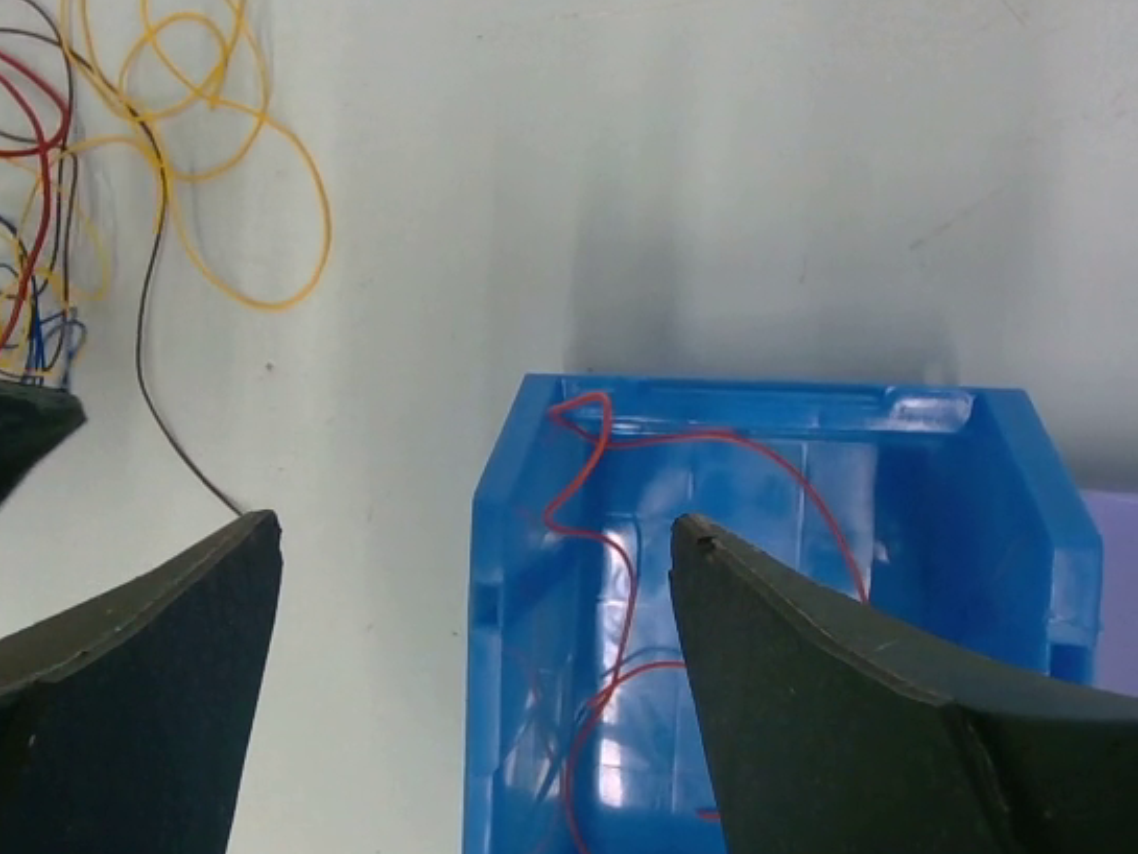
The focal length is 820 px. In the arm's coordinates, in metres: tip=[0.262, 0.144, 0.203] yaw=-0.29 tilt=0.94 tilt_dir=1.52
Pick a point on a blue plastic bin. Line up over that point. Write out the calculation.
Blue plastic bin: pixel (944, 485)
Going straight down, the gripper lands at: (624, 488)
Error right in the picture: about 0.110 m
Error up in the picture: about 0.003 m
Picture right, in the arm's axes = (cos(yaw), sin(yaw)) = (cos(-0.29), sin(-0.29)) = (0.958, -0.286)
Picture up, in the arm's axes = (-sin(yaw), cos(yaw)) = (0.286, 0.958)
Move = error right * picture right + error up * picture up = 0.110 * (0.958, -0.286) + 0.003 * (0.286, 0.958) = (0.106, -0.029) m
New position = tip + move = (0.262, 0.144) + (0.106, -0.029) = (0.368, 0.115) m
Length of the move = sqrt(0.106^2 + (-0.029)^2) = 0.110 m
Lined up before moving (within 0.02 m)? 0.110 >= 0.02, so no
